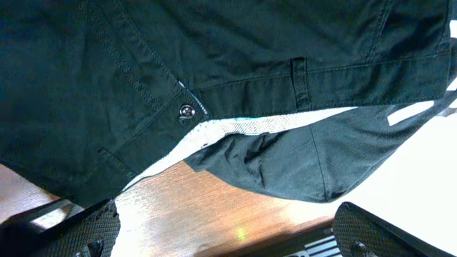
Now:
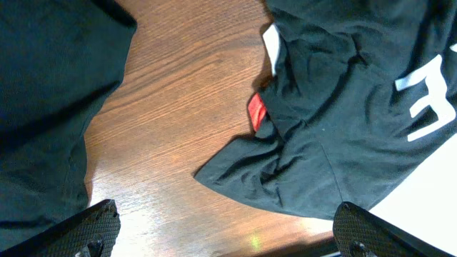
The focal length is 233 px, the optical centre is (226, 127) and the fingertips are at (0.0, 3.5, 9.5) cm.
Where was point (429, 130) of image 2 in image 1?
[409, 114]
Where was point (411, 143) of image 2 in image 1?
[392, 125]
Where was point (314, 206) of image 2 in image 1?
[296, 187]
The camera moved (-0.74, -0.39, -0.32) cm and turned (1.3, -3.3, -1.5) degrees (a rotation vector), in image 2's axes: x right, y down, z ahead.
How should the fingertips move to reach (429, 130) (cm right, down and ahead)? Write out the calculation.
Match in image 1: (409, 114)
Lens distortion: small
With the camera's turn undone = (409, 114) rotated by (-1.3, 3.3, 1.5) degrees = (432, 124)
Shift in y = 124 - 130 = -6 px, too small to triangulate
Depth ≈ 24.5 cm
Right of the camera ≈ 21.7 cm
Down from the camera ≈ 0.3 cm
From the fingertips = (right, down, depth) - fingertips = (21.7, 0.3, 24.5) - (0.0, 3.5, 9.5) = (21.7, -3.2, 15.0) cm
Is that point where the fingertips would close? no
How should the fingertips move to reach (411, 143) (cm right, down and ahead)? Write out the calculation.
Match in image 1: (392, 125)
Lens distortion: small
With the camera's turn undone = (392, 125) rotated by (-1.3, 3.3, 1.5) degrees = (413, 135)
Shift in y = 135 - 143 = -8 px, too small to triangulate
Depth ≈ 25.6 cm
Right of the camera ≈ 20.7 cm
Down from the camera ≈ 1.8 cm
From the fingertips = (right, down, depth) - fingertips = (20.7, 1.8, 25.6) - (0.0, 3.5, 9.5) = (20.7, -1.7, 16.1) cm
Is that point where the fingertips would close? no
